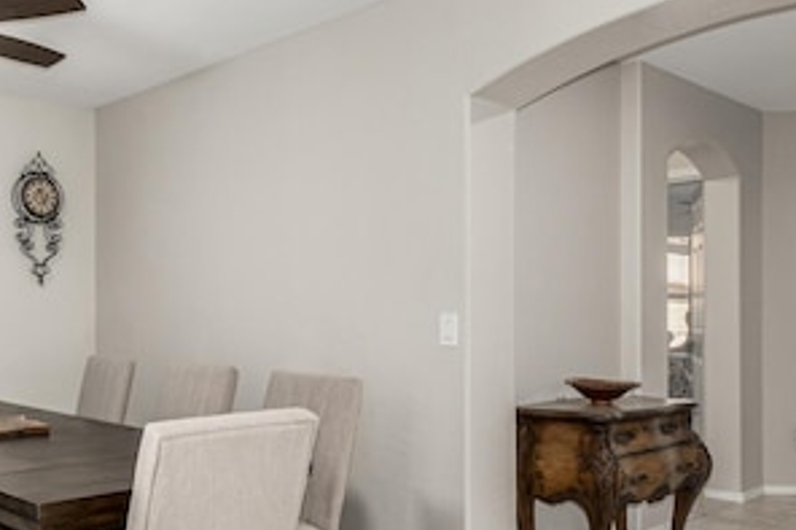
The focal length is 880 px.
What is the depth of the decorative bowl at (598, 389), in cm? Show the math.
Edges: (564, 380), (639, 386)
Real span ≈ 30.6 cm
Span in pixels = √((639 − 564)² + (386 − 380)²) = 75 px
Distance from the camera = focal length × real span / span in pixels = 880 × 30.6 / 75 = 359.0 cm
